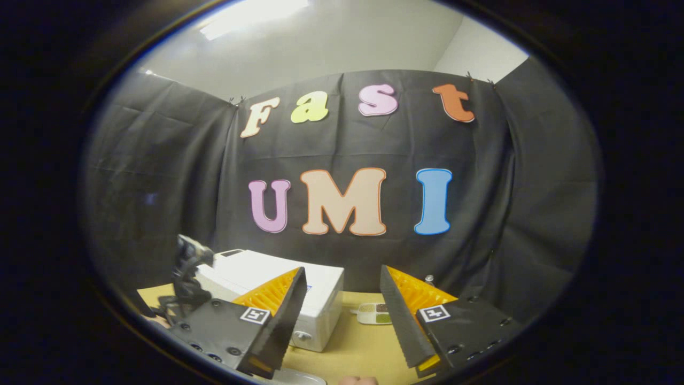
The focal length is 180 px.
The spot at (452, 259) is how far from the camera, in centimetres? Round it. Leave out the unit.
58

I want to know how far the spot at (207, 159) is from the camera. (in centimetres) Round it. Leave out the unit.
83

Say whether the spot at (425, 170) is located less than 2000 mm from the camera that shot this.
Yes.

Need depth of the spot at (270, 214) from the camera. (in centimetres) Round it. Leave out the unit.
79

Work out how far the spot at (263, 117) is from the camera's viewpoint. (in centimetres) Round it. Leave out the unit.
82

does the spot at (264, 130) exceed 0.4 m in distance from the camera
Yes.

